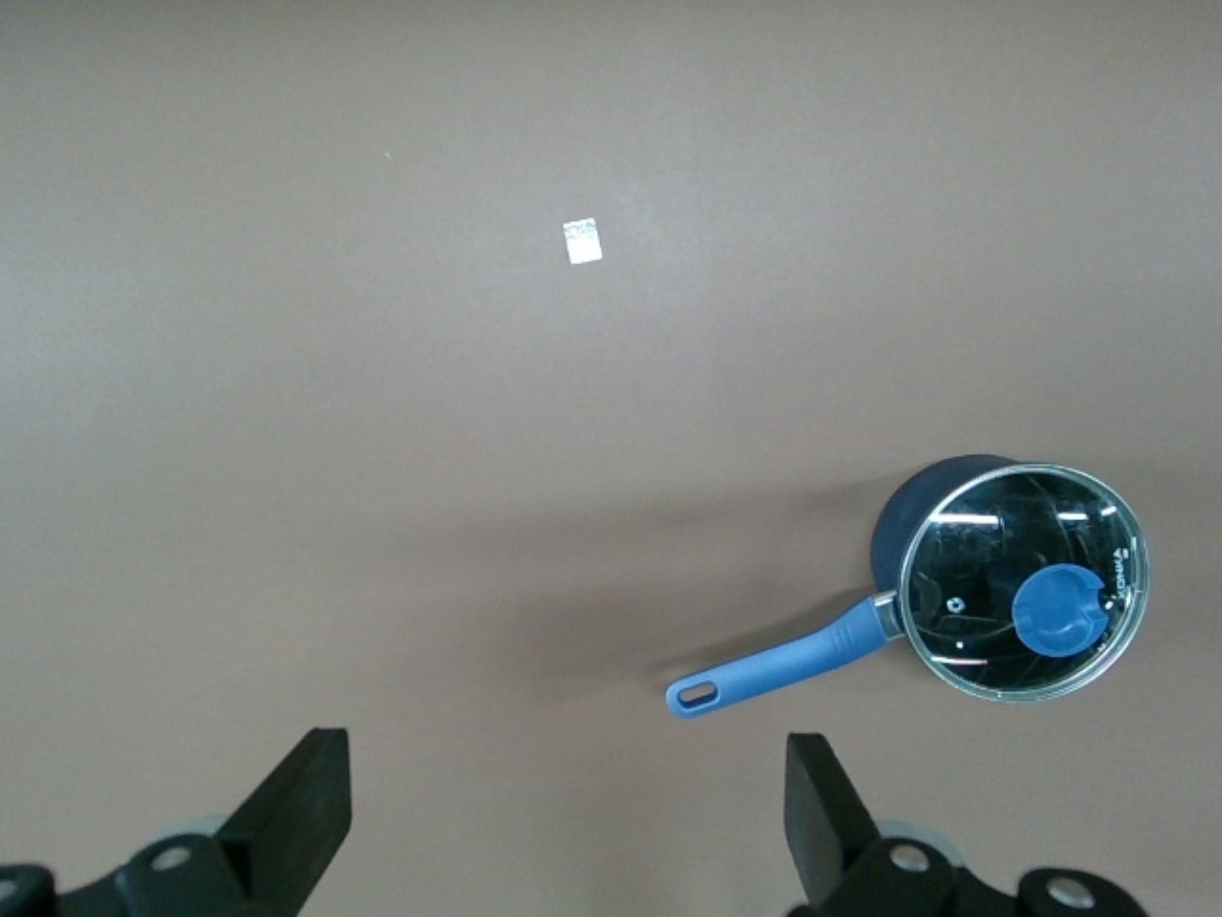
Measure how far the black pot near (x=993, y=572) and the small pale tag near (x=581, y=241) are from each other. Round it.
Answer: 38 cm
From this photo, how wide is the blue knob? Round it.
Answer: 6 cm
